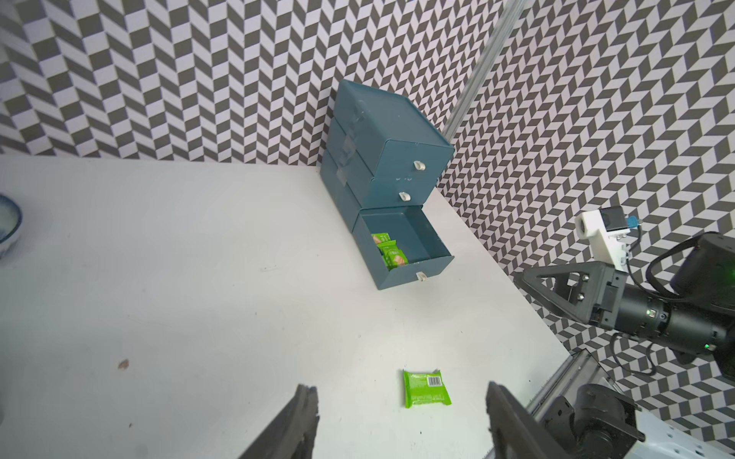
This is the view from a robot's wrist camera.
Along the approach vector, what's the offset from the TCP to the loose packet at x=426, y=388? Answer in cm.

~22.0 centimeters

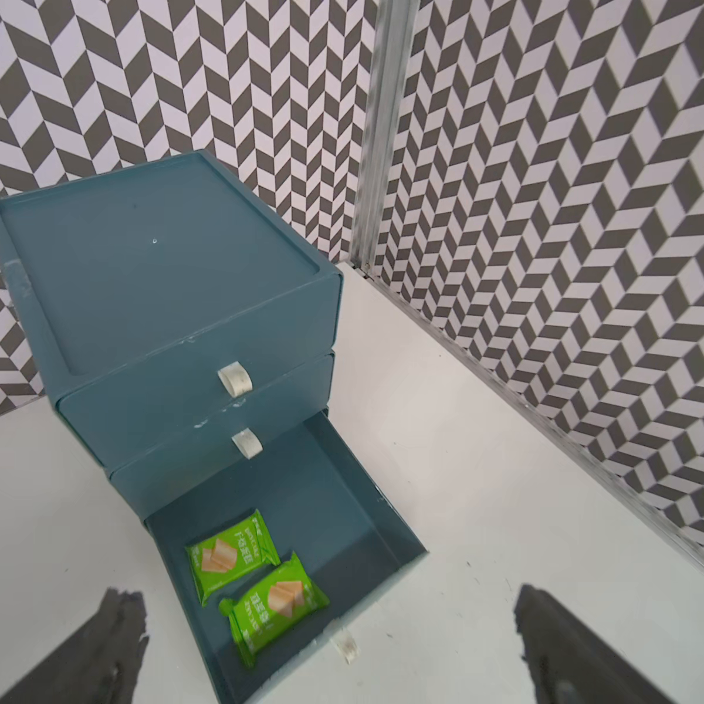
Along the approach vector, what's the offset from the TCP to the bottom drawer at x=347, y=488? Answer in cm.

~26.3 centimeters

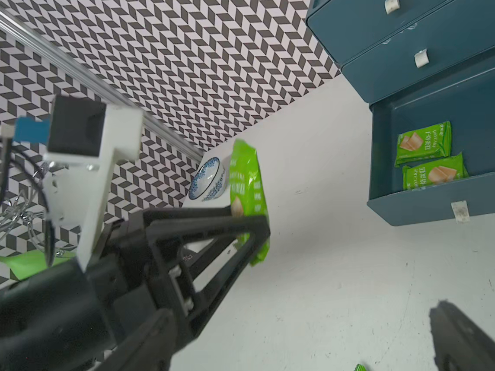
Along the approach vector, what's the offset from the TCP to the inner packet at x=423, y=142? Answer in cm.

~28.1 centimeters

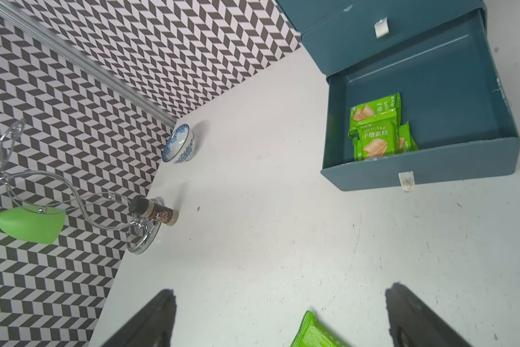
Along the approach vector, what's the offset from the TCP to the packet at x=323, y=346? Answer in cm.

~8.4 centimeters

